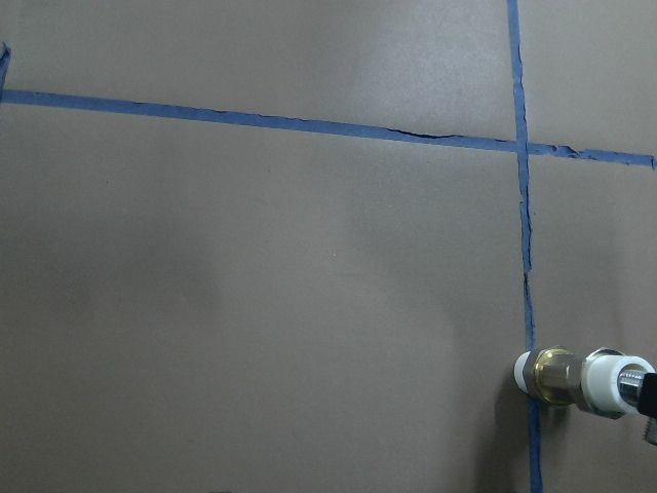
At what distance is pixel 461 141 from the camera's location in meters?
0.39

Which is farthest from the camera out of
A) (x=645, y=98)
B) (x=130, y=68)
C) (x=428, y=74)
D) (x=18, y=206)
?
(x=645, y=98)

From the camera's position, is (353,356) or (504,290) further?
(504,290)

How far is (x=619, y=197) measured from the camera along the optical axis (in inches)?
15.89

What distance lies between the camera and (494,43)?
0.41 meters

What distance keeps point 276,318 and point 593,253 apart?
263 mm

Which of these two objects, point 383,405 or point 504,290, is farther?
point 504,290

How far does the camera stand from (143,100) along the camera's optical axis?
1.155ft

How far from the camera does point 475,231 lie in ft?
1.24

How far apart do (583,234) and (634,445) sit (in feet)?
0.55

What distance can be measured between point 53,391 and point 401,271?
0.25 m

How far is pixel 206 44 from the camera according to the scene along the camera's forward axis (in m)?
0.37

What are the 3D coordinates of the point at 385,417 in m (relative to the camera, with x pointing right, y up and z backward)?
(0.040, -0.119, -0.339)

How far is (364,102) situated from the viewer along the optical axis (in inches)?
15.01

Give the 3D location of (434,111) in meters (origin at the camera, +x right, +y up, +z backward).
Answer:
(0.086, 0.113, -0.390)

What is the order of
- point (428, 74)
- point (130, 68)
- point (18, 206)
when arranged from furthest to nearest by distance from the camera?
point (428, 74) → point (130, 68) → point (18, 206)

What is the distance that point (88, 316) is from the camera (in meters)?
0.32

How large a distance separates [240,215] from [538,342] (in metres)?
0.25

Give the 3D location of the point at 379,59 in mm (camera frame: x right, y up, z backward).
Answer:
(41, 156, -391)

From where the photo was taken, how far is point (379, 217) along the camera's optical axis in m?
0.37

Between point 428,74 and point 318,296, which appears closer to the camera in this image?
point 318,296

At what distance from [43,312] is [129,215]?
8.5 cm
